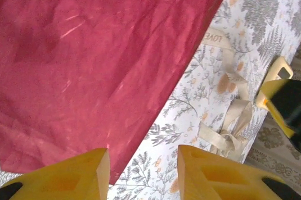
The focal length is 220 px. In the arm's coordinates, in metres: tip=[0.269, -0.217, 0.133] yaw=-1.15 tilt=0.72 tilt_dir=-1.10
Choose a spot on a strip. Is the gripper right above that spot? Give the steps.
Strip: at (217, 38)
Where the gripper would land: (51, 83)
Offset right in the picture ≈ 0.254 m
Offset up in the picture ≈ -0.014 m, after correcting for the viewing angle (in raw pixels, the point is above the landing spot)
Picture right, in the arm's axes = (cos(yaw), sin(yaw)) = (cos(-1.15), sin(-1.15)) = (0.408, -0.913)
Picture up, in the arm's axes = (-sin(yaw), cos(yaw)) = (0.913, 0.408)
Move = offset right × picture right + offset up × picture up = 0.254 × (0.408, -0.913) + (-0.014) × (0.913, 0.408) = (0.091, -0.238) m
Target = tip + move = (0.269, -0.217) + (0.091, -0.238) = (0.360, -0.455) m
Distance to move = √(0.091² + (-0.238)²) = 0.255 m
Lined up (within 0.02 m)? 0.255 ≥ 0.02, so no
